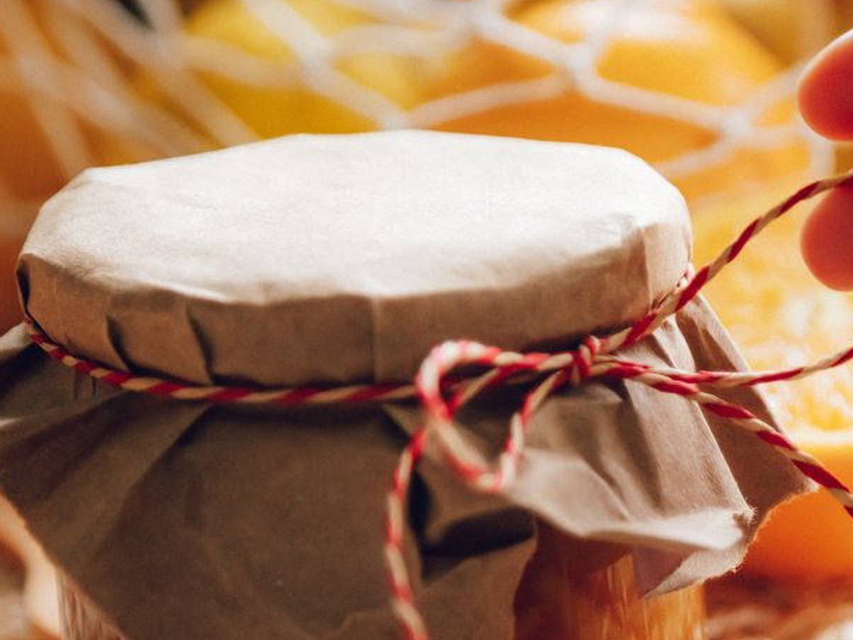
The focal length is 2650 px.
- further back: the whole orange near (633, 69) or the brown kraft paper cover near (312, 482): the whole orange
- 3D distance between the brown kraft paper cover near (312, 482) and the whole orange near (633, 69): 16 centimetres
